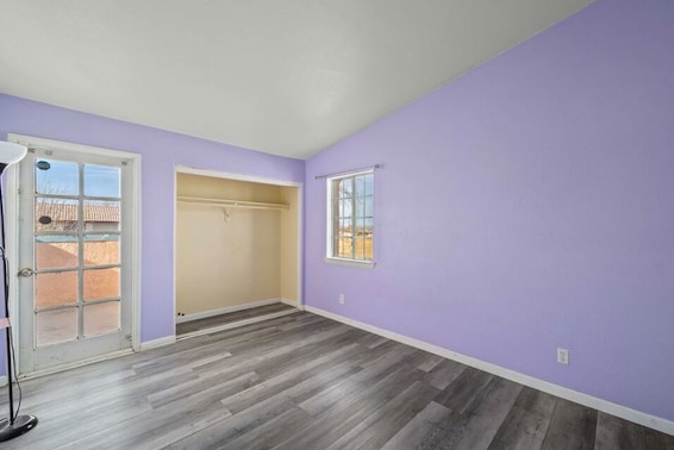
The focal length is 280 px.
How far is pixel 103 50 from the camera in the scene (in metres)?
2.12

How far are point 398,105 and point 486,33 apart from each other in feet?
3.66

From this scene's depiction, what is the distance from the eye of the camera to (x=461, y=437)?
5.75 ft

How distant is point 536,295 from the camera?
2.37 m

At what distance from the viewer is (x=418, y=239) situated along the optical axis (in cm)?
319

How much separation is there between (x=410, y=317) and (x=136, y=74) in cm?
345

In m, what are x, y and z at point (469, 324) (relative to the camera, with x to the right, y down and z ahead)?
(1.33, 1.00, 2.75)

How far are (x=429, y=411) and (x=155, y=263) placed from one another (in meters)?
3.07

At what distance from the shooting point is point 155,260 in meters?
3.19

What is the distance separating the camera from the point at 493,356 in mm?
2579

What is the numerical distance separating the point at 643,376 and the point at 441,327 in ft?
4.92

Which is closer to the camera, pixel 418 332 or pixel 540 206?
pixel 540 206

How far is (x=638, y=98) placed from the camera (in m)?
1.96

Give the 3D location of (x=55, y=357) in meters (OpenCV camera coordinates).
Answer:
(-2.59, 1.23, 2.67)

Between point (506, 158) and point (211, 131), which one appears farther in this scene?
point (211, 131)

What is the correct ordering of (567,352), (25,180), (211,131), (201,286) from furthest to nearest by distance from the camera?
(201,286)
(211,131)
(25,180)
(567,352)

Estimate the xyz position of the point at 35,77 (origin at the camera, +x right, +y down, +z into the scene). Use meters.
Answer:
(-2.32, -1.13, 2.32)

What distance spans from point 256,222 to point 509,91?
13.0ft

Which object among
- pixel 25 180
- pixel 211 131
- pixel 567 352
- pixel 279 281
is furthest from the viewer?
pixel 279 281

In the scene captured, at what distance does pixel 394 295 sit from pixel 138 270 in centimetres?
284

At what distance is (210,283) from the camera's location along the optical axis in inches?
173

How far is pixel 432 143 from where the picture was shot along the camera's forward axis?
3.11 metres
